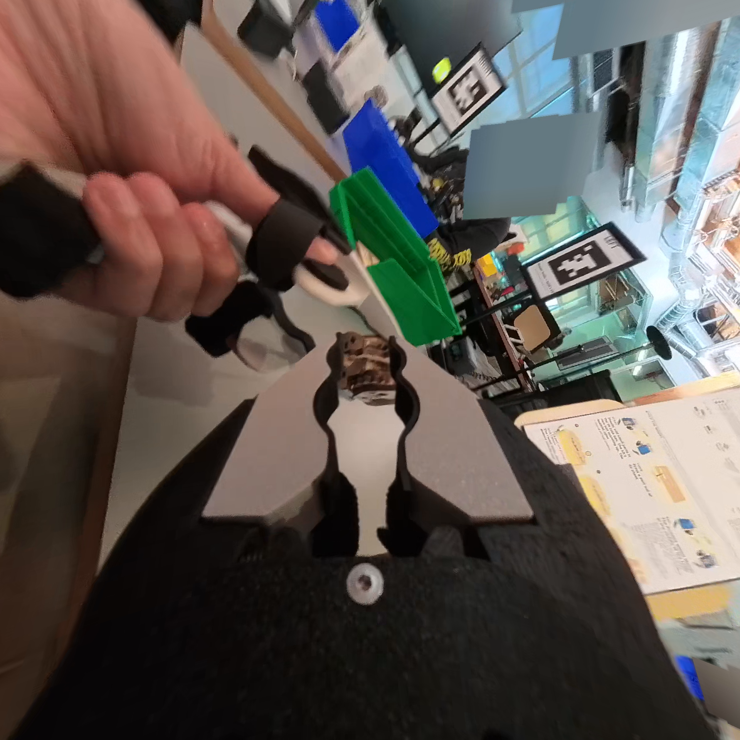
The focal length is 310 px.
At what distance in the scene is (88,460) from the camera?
6.67 inches

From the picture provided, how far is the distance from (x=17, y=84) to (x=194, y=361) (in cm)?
17.7

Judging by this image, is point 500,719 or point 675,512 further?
point 675,512

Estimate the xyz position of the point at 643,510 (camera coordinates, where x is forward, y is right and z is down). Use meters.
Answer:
(0.523, 0.460, 0.237)

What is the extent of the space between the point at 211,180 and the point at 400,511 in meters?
0.36

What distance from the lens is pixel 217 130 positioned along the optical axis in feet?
0.38

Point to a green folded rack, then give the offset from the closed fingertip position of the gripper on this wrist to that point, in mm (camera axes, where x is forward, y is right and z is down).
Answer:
(396, 272), offset (294, 39, -125)

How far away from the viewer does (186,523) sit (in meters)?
0.06

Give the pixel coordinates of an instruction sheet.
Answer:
(640, 480)

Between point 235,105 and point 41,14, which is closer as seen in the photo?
point 41,14

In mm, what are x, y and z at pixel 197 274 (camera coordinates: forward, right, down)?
(120, -67, -37)

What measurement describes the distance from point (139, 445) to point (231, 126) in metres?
0.43

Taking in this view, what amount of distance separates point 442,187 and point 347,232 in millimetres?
813

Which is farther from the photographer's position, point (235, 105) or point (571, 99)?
point (571, 99)

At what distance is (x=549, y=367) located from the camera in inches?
177.51

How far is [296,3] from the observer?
3.128ft

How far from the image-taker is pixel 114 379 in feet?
0.64

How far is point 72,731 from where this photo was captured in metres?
0.04

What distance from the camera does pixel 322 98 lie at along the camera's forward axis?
2.119ft
